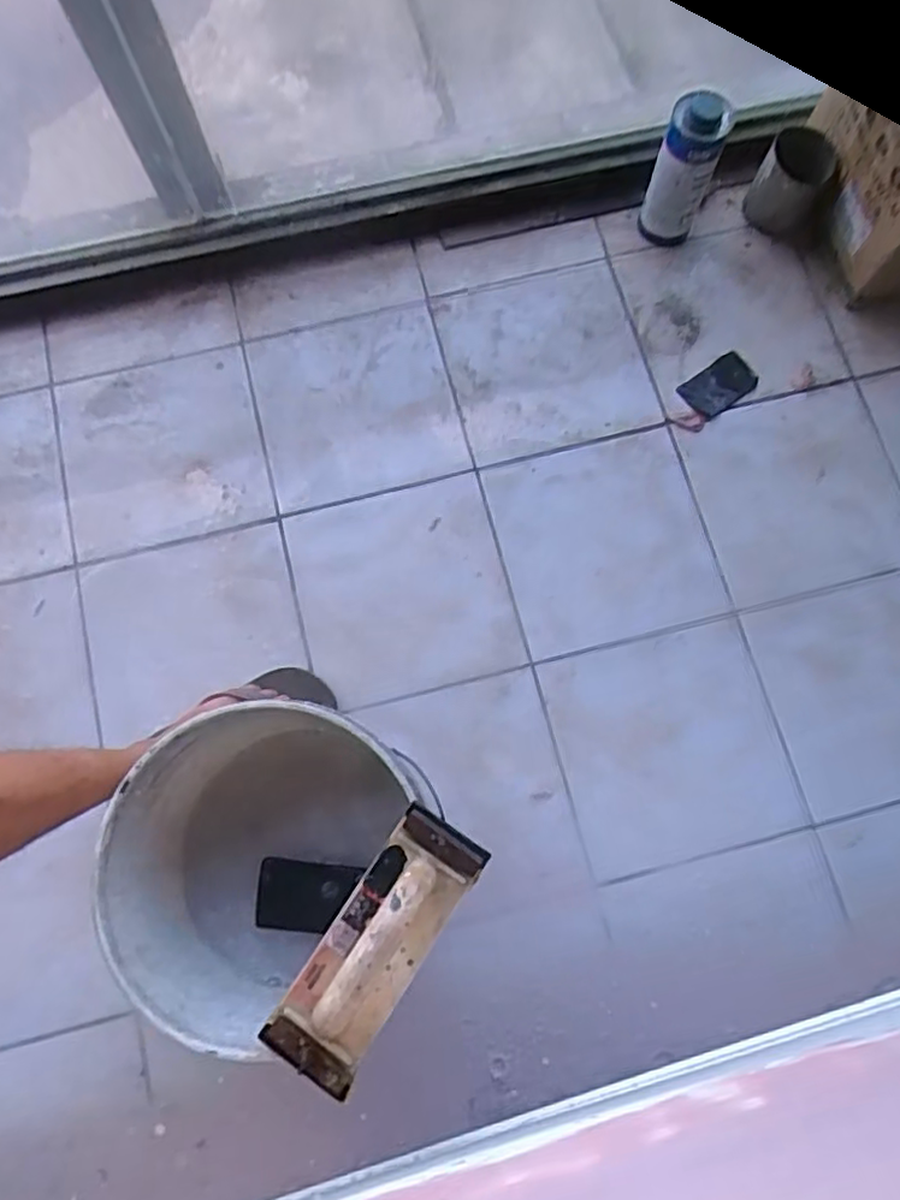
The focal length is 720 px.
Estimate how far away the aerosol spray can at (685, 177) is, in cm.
104.5
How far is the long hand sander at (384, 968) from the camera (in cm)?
59.4
